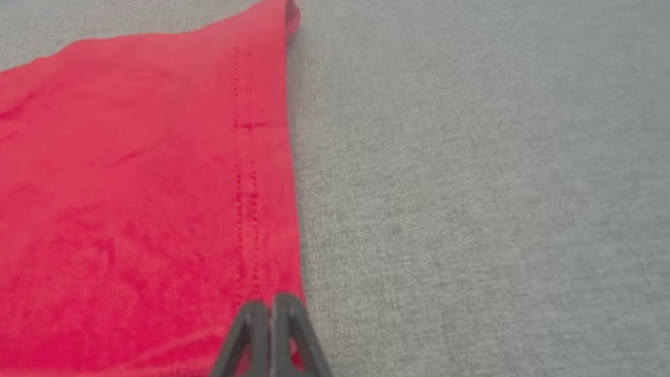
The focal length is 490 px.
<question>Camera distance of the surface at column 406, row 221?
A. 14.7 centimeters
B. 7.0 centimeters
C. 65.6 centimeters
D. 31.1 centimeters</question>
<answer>A.</answer>
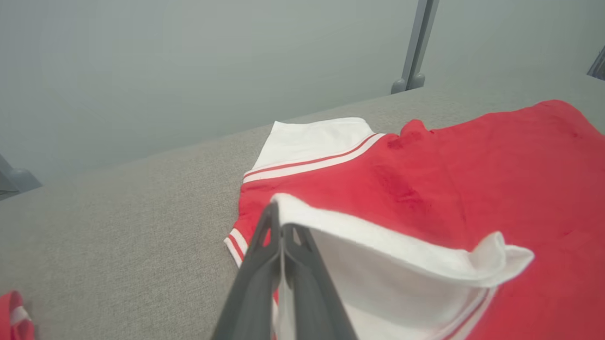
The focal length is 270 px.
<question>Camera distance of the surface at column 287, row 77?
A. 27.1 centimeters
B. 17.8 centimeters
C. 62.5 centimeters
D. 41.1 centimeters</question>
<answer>C.</answer>
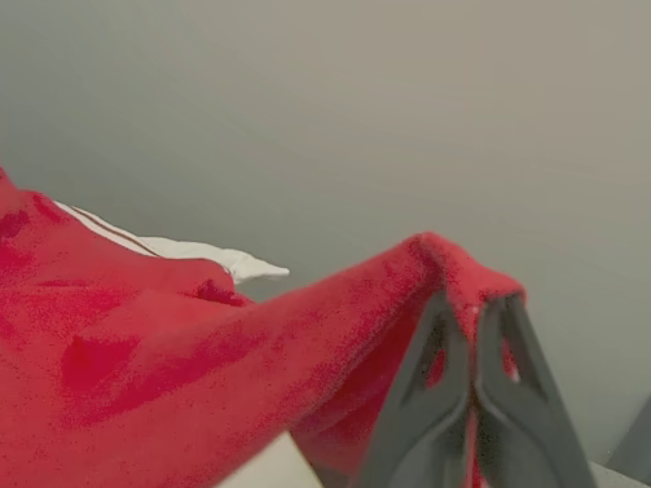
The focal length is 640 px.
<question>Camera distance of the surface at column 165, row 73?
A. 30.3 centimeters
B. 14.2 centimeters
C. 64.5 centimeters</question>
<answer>C.</answer>
